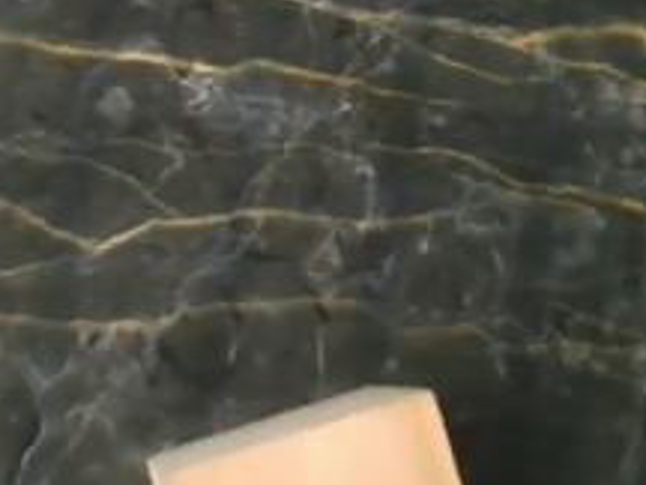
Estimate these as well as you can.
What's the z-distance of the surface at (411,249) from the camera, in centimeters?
34.9 centimeters
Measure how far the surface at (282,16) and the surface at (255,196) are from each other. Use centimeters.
4.8 centimeters
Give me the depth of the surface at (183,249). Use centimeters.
33.8 centimeters
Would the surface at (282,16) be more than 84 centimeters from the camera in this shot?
no
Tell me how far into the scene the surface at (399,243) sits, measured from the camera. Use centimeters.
34.9 centimeters
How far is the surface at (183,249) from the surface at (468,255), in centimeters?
7.4 centimeters
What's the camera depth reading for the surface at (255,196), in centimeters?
34.3 centimeters
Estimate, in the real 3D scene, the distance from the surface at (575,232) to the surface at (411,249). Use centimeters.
4.5 centimeters
